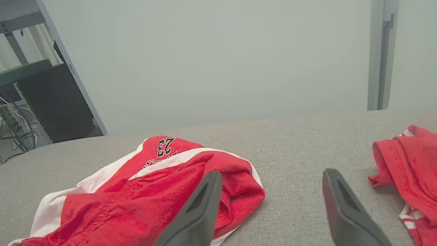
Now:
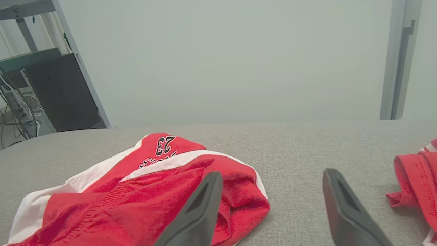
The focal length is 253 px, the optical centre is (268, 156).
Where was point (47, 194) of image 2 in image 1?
[63, 195]
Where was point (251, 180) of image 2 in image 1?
[248, 171]
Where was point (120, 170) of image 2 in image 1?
[125, 172]
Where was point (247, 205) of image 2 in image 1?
[245, 193]
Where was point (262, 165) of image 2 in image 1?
[256, 159]
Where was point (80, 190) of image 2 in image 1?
[91, 191]
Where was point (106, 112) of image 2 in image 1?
[102, 119]
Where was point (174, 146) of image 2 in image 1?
[174, 146]
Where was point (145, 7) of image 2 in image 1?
[135, 16]
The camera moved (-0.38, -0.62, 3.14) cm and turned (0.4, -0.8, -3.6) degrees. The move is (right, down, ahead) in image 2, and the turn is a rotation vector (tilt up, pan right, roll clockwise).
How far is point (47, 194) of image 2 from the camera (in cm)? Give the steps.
In image 1: (63, 195)
Lens distortion: too large to triangulate
Depth ≈ 27.4 cm
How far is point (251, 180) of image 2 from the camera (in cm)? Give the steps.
In image 1: (248, 171)
Lens distortion: small
Corrected for the turn = (248, 171) rotated by (-0.4, 0.8, 3.6) degrees = (251, 172)
Disparity in y = 172 - 180 = -8 px, too small to triangulate
Depth ≈ 25.7 cm
